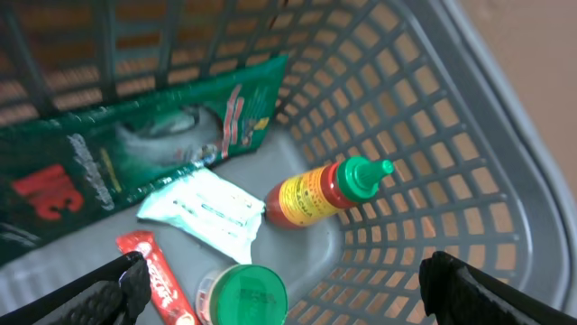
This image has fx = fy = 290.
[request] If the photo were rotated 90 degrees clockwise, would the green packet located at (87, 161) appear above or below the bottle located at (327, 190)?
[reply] above
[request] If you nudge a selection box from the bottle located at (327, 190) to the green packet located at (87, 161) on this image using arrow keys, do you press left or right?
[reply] left
